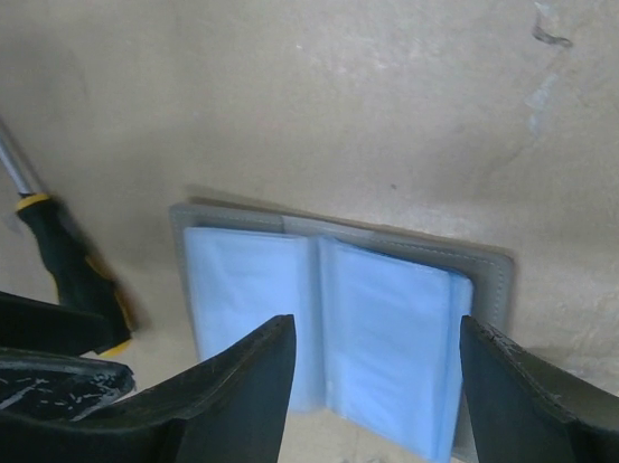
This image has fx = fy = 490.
forward gap from the jaw tips along the gripper's pointing direction to the screwdriver at (87,289)	9.0 centimeters
left or right from the gripper to the screwdriver at (87,289)	Left
